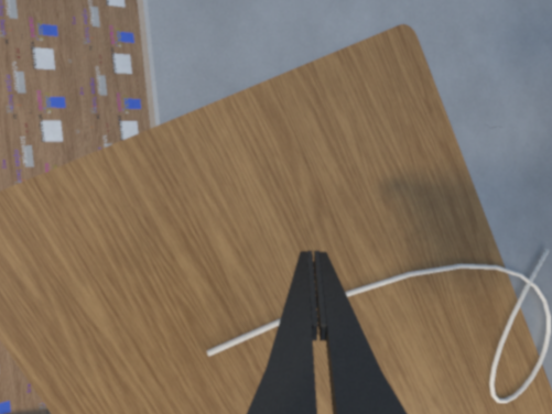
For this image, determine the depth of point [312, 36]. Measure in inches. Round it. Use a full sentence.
Point [312, 36] lies at roughly 9in from the camera.

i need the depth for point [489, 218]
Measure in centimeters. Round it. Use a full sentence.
Relative to the camera, point [489, 218] sits at a depth of 31cm.

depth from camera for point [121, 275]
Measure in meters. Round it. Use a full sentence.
The distance from the camera to point [121, 275] is 0.19m.

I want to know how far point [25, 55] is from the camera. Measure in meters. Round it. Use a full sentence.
Point [25, 55] is at a depth of 0.89m.

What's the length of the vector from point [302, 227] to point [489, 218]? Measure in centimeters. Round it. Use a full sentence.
In the real scene, point [302, 227] and point [489, 218] are separated by 18cm, point to point.

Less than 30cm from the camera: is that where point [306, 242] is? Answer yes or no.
Yes.

